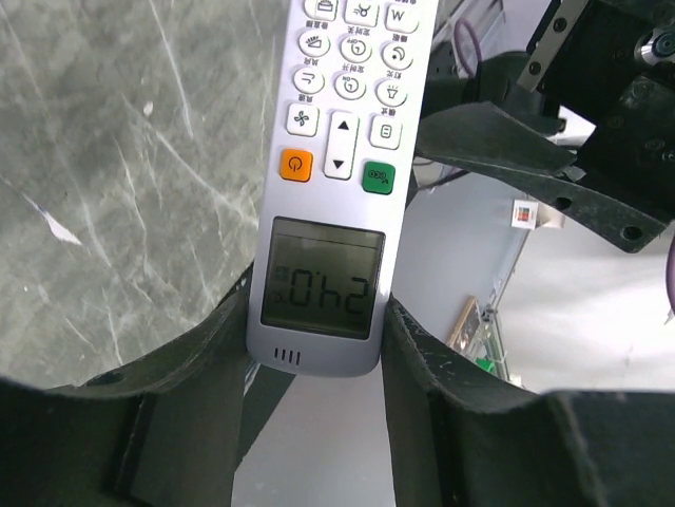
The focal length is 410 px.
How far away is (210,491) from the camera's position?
0.091 metres

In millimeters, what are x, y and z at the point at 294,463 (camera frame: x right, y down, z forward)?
(-42, 209, 415)

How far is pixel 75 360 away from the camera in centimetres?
24.1

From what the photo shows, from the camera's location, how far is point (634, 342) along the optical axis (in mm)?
1259

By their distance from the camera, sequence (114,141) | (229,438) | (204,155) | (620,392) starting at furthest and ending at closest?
(204,155) → (114,141) → (229,438) → (620,392)

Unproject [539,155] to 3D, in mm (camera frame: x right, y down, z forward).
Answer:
(89, -44, 179)

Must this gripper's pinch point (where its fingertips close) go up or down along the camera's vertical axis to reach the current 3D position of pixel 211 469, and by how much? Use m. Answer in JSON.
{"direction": "down", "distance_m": 0.029}

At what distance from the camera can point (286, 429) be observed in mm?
396

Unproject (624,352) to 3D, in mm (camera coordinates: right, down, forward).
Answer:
(914, 304, 1291)

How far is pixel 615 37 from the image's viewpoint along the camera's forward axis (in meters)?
0.174

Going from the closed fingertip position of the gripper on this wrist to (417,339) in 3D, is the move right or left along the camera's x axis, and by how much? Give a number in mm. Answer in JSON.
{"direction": "right", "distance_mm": 26}

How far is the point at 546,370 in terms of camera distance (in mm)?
1509

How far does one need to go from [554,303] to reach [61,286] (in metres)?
1.440

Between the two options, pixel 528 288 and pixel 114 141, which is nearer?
pixel 114 141

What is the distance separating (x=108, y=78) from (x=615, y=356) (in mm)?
1556

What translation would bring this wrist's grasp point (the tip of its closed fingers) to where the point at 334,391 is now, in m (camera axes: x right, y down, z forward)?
(0.005, 0.129, 0.299)

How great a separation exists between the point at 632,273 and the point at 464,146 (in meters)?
1.293

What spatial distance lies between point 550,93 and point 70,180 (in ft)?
0.833

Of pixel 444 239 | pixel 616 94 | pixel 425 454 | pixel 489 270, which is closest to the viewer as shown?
pixel 425 454

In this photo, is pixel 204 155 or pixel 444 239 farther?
pixel 444 239

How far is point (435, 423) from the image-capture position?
65mm

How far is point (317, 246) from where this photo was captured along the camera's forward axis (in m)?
0.132

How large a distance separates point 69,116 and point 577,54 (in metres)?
0.255

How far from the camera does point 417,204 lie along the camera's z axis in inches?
20.56

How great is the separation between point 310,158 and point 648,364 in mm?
1538

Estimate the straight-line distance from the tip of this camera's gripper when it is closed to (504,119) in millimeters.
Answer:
125

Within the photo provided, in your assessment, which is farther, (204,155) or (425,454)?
(204,155)
